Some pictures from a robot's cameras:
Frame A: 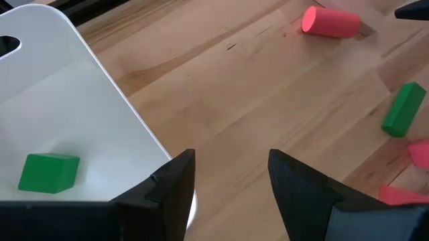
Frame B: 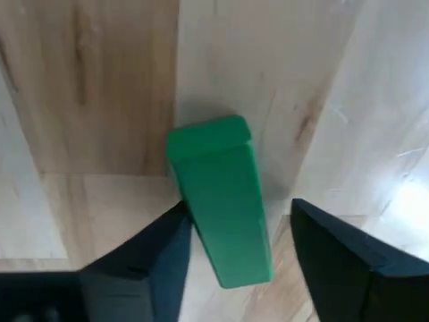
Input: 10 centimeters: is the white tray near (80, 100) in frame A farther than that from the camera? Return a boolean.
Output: true
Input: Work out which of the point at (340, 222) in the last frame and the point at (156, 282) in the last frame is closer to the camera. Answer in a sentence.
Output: Comparing the point at (340, 222) in the last frame and the point at (156, 282) in the last frame, the smaller distance from the camera belongs to the point at (156, 282) in the last frame.
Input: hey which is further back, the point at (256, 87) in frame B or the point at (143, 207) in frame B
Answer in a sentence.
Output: Comparing the point at (143, 207) in frame B and the point at (256, 87) in frame B, the more distant object is the point at (143, 207) in frame B.
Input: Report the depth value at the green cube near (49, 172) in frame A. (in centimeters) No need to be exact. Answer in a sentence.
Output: Along the camera's viewing axis, the green cube near (49, 172) in frame A is 19 centimeters out.
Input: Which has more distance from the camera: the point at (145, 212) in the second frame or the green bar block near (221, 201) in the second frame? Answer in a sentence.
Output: Between the green bar block near (221, 201) in the second frame and the point at (145, 212) in the second frame, the one lying at greater depth is the point at (145, 212) in the second frame.
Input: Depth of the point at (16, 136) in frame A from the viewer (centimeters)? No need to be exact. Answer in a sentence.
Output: The range from the camera to the point at (16, 136) in frame A is 21 centimeters.
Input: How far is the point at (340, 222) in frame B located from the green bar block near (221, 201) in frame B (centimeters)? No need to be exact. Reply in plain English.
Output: Straight-line distance, the point at (340, 222) in frame B to the green bar block near (221, 201) in frame B: 4 centimeters.
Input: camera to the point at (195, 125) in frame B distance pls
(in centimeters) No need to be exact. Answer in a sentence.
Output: The scene depth at the point at (195, 125) in frame B is 9 centimeters.
